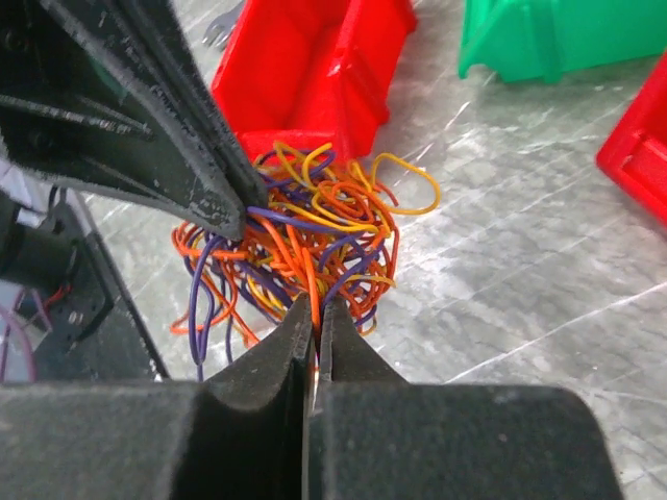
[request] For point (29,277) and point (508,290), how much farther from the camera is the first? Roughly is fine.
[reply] The depth gap between point (508,290) and the farther point (29,277) is 19 cm.
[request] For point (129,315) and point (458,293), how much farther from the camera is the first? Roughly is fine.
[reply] The depth gap between point (458,293) and the farther point (129,315) is 14 cm.
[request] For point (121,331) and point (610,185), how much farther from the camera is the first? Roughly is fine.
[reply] The depth gap between point (610,185) and the farther point (121,331) is 16 cm.
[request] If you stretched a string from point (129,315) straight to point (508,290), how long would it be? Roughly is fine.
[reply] The distance separating point (129,315) and point (508,290) is roughly 34 cm.
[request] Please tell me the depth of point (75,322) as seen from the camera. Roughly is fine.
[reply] The estimated depth of point (75,322) from the camera is 45 cm.
